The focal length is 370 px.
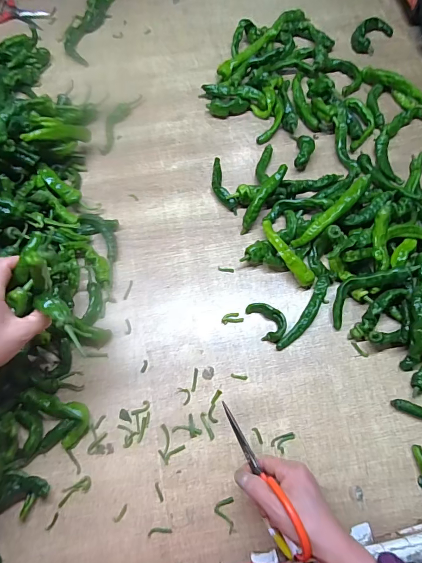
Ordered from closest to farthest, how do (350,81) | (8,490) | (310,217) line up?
(8,490) < (310,217) < (350,81)

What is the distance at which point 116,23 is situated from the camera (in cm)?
85.1

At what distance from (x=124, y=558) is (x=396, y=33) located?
3.626ft

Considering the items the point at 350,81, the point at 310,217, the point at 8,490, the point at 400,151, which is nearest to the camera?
the point at 8,490

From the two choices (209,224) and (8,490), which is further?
(209,224)

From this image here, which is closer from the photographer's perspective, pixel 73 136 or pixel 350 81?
pixel 73 136

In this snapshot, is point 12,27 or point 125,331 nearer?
point 125,331

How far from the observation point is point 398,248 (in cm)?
58.7

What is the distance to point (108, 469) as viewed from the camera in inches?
19.91

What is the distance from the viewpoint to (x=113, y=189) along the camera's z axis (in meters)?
0.682

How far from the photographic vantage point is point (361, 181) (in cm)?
59.5

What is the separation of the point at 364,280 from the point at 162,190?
0.373 metres

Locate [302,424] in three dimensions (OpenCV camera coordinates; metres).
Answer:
(0.129, 0.200, 0.525)

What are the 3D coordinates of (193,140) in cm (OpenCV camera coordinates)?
(-3.5, -27.2, 72.0)

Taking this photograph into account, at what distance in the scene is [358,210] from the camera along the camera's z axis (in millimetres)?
634

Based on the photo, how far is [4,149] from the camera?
58.0 cm

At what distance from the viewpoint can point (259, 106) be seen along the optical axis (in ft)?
2.385

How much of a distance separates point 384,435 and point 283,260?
0.286 m

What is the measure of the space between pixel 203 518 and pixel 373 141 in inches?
27.36

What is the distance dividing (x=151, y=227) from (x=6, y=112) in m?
0.289

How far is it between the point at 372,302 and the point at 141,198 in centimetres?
42.1

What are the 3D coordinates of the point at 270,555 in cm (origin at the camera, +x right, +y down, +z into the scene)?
(7.5, 34.2, 46.7)

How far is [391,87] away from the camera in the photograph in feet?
2.467
